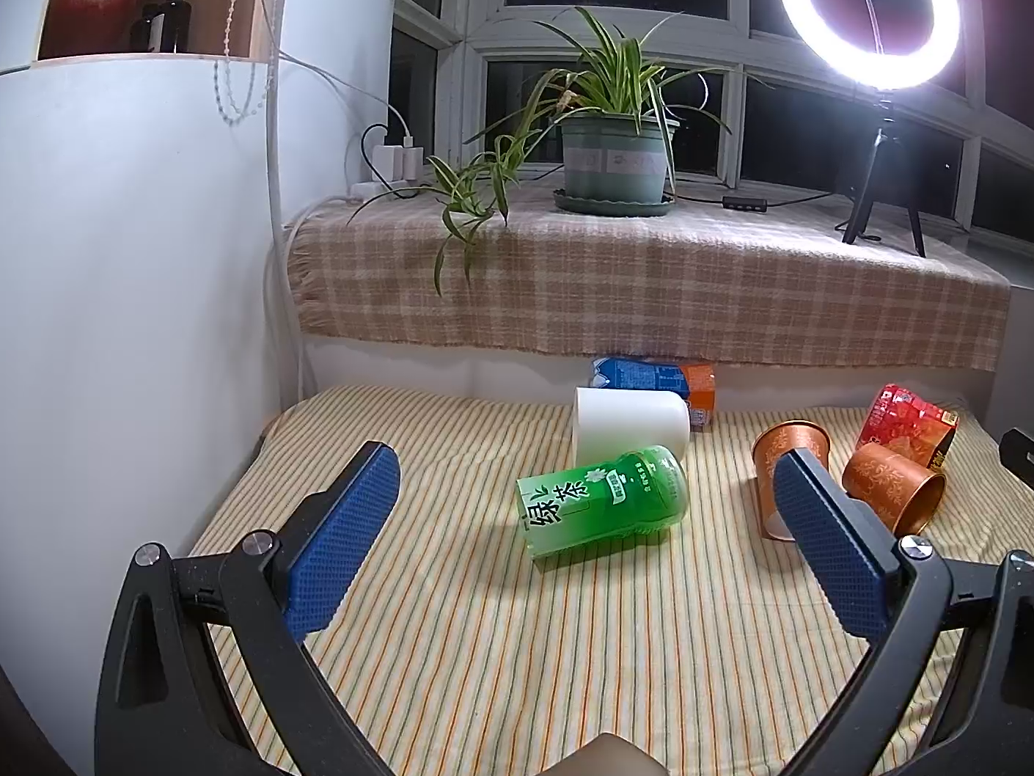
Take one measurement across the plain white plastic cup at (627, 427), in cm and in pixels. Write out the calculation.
Physical span ~ 9.6 cm
Opposite edges: (573, 427), (689, 427)
Span in pixels = 689 - 573 = 116 px
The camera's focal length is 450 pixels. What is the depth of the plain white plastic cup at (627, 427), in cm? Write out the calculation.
Depth = focal length * physical span / span in pixels = 450 * 9.6 / 116 = 37.2 cm
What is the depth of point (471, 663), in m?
0.214
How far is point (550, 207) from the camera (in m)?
0.510
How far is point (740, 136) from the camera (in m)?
1.065
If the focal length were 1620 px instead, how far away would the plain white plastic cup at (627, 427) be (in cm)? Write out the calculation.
Depth = focal length * physical span / span in pixels = 1620 * 9.6 / 116 = 134.1 cm
